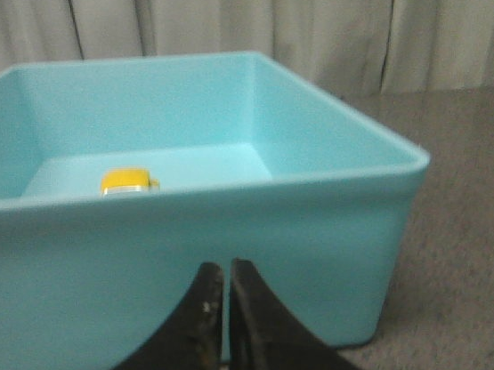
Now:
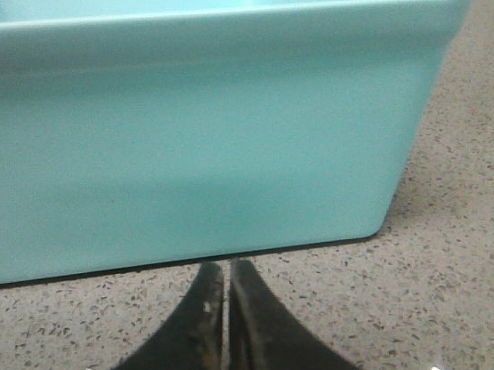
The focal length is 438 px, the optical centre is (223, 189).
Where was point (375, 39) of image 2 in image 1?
[351, 200]
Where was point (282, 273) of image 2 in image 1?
out of view
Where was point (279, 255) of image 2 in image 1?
hidden
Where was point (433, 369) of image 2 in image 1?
out of view
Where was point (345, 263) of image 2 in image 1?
out of view
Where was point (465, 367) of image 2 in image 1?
out of view
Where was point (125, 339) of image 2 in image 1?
out of view
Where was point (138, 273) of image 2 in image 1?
out of view
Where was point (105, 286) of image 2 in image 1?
out of view
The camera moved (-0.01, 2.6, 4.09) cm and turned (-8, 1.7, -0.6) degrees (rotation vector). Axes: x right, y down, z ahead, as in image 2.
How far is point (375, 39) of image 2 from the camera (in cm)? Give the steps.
Match in image 1: (351, 200)
Lens distortion: small
Corrected for the turn = (351, 200) rotated by (8, -1.7, 0.6) degrees = (338, 140)
Parallax in y = 140 - 39 = 101 px
Pixels from centre = 140 - 189 = -49 px
Depth = (focal length · move down - pixels from centre · move ahead) / parallax = (438 · 2.6 - (-49) · 4.09) / 101 = (1138.8 - (-200.41)) / 101 = 1339.21 / 101 = 13.3 cm
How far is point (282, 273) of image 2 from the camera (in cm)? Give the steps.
Match in image 1: out of view, so can't triangulate
Estimated depth ≈ 18.3 cm
